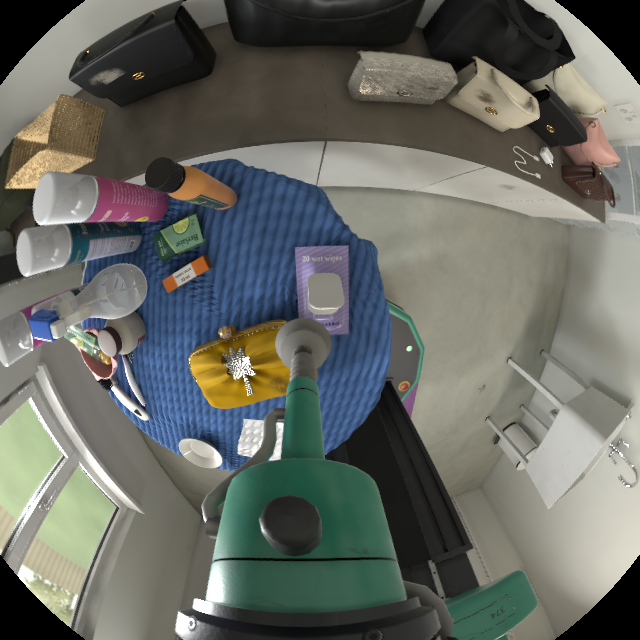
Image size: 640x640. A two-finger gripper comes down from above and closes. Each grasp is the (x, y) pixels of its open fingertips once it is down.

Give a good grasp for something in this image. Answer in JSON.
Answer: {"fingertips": [[182, 260], [194, 286]]}

